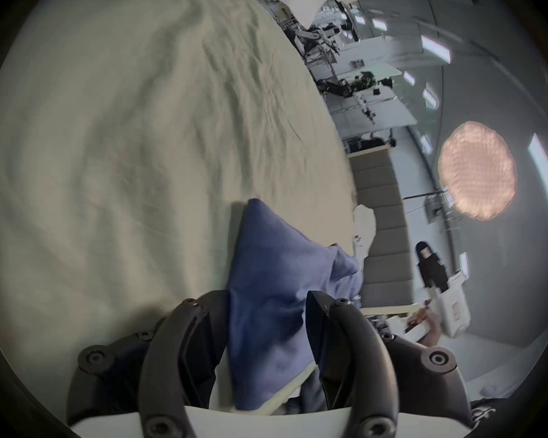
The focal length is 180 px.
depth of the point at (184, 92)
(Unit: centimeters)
8.5cm
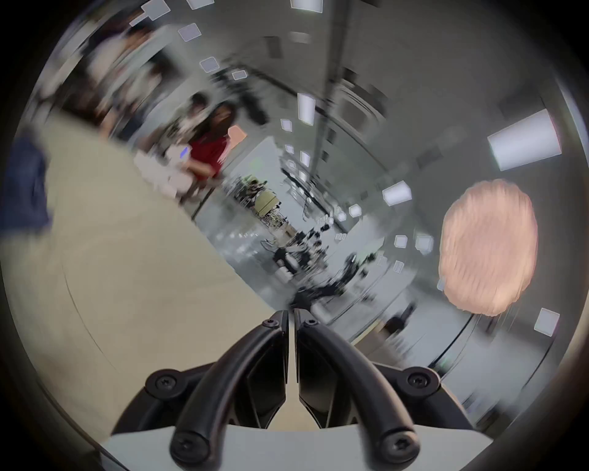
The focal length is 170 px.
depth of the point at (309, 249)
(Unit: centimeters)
419.3cm
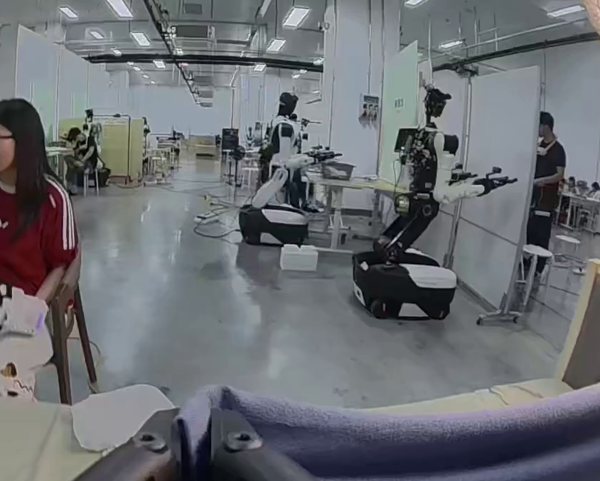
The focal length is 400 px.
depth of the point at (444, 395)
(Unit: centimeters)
185.7cm
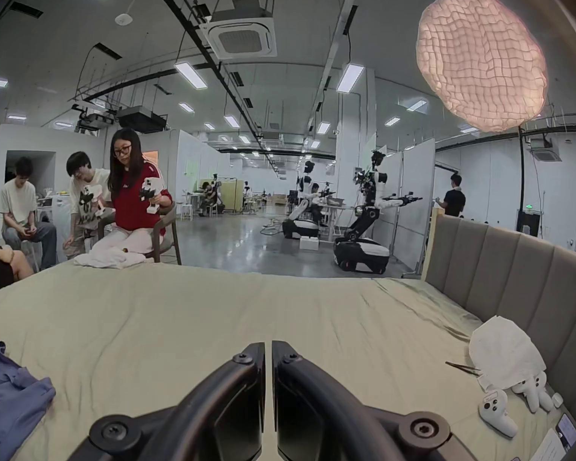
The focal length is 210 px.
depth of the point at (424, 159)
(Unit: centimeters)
236.7cm
